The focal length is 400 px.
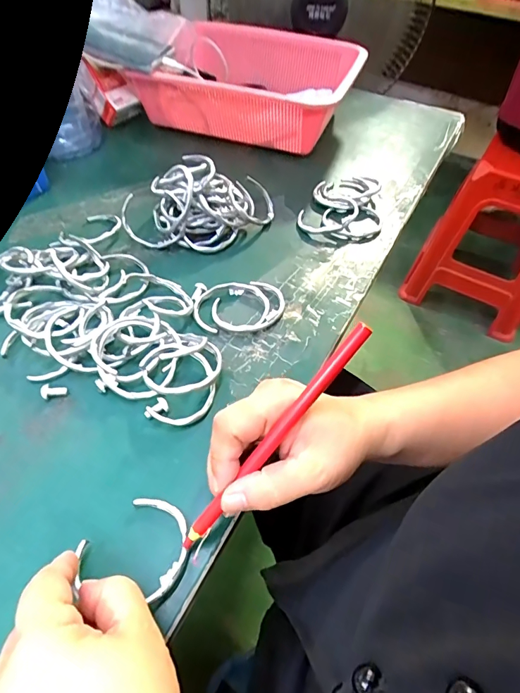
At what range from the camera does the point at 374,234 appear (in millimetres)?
439

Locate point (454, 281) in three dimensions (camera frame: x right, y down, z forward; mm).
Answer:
(617, -207, 1273)

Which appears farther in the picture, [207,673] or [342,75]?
[207,673]

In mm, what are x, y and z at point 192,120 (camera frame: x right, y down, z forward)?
(-89, -300, 534)

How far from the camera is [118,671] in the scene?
16.2 cm

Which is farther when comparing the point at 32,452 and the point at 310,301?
the point at 310,301

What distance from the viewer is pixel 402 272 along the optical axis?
1.492 m

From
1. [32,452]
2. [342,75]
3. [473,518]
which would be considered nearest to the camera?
[473,518]

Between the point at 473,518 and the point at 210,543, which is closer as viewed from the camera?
the point at 473,518

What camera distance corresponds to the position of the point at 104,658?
0.163m

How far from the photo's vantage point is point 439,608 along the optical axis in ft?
0.495

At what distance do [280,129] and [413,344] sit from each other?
3.158ft

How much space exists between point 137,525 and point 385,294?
127.3 centimetres

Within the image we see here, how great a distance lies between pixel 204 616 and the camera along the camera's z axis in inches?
30.70

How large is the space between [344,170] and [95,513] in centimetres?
47.4

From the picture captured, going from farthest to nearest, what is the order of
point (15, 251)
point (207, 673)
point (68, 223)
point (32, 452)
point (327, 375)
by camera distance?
point (207, 673) → point (68, 223) → point (15, 251) → point (32, 452) → point (327, 375)

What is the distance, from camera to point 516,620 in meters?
0.130

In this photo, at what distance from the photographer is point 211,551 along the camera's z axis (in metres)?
0.247

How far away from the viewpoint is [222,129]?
20.82 inches

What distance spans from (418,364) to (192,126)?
3.217 ft

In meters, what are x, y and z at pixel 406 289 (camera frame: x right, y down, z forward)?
(0.523, -0.204, 1.431)

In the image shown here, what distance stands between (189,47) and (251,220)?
0.971ft

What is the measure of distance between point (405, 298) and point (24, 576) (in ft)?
4.565
